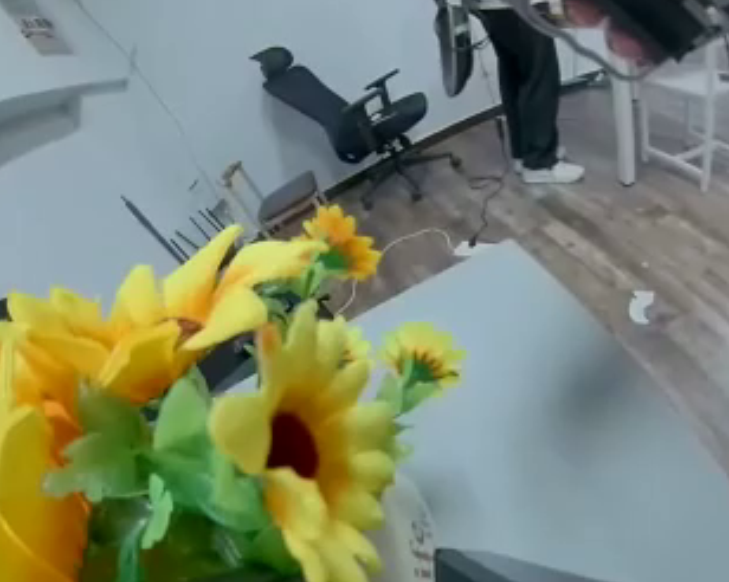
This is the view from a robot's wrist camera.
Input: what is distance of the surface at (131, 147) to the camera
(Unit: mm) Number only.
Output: 1751
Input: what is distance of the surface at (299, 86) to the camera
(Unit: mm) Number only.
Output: 1992
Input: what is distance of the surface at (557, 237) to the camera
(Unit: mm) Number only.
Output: 1329
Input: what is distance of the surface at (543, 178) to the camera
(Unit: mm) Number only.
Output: 1646
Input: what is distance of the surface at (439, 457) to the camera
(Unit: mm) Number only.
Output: 162
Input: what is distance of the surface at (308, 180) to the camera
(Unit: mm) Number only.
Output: 1787
